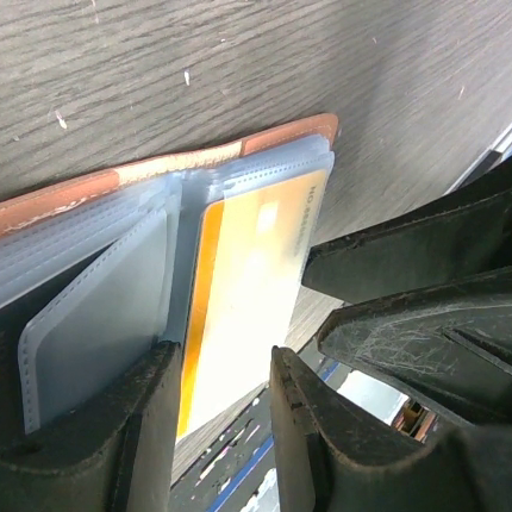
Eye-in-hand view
In the camera view, does sliding the thin credit card at pixel 0,328 toward the gold card at pixel 260,223 mean moving it right or left?
Answer:
Right.
To get the thin credit card at pixel 0,328 out of the picture by the shortest sideways route, do I slide it right or left?
Answer:
Left.
